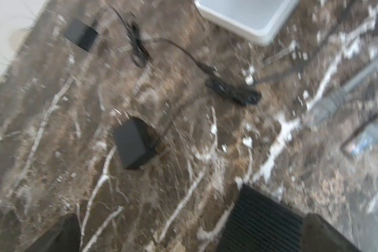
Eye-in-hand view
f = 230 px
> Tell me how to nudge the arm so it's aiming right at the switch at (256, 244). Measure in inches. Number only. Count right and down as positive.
2.1, 3.7
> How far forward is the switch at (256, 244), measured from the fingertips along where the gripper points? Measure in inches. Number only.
2.0
